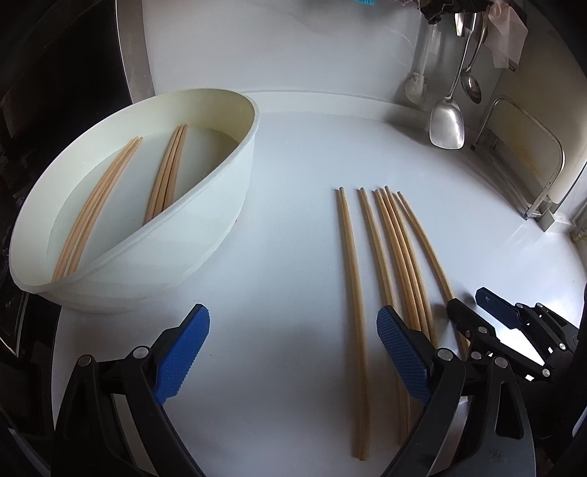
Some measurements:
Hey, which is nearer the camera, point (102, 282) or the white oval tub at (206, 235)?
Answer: Point (102, 282).
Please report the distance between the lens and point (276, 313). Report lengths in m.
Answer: 0.152 m.
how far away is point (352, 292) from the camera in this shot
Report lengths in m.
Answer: 0.163 m.
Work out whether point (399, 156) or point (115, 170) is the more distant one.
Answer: Point (399, 156).
